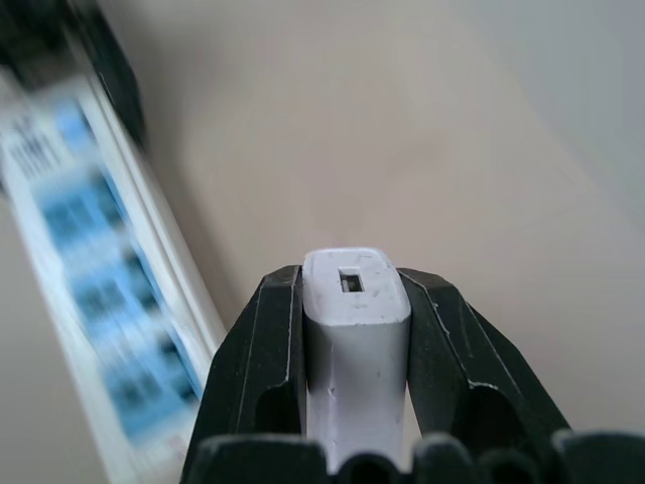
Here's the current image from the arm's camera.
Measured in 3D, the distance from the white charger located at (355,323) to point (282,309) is 14 mm.
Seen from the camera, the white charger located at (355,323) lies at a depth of 77 mm.
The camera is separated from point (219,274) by 193 mm.
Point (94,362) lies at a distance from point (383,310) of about 134 mm.
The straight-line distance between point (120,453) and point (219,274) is 82 mm.
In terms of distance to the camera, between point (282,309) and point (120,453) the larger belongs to point (120,453).
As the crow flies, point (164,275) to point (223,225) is 40 mm.
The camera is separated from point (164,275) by 173 mm.
